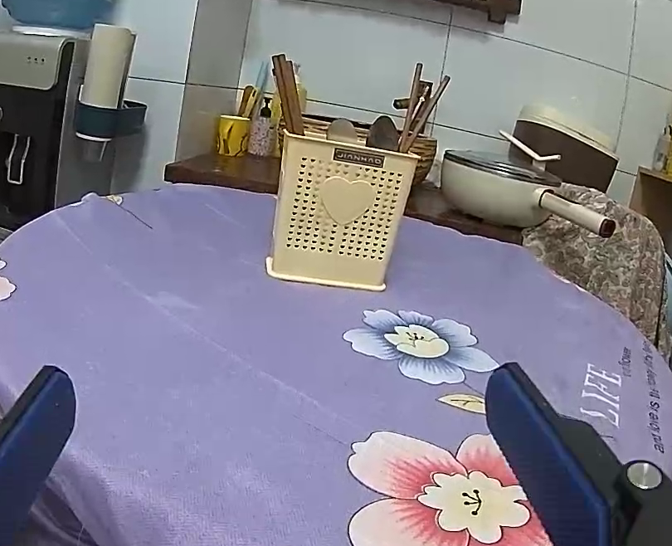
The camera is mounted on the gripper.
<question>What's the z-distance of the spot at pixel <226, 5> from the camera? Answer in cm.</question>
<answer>117.3</answer>
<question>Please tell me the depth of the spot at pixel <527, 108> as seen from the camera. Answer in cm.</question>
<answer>125.8</answer>
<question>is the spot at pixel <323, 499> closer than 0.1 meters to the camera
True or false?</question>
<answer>false</answer>
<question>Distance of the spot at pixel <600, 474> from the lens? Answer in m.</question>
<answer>0.076</answer>
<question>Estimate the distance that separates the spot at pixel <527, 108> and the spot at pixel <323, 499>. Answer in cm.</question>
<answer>126.2</answer>
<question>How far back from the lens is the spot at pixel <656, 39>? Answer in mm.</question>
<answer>1258</answer>
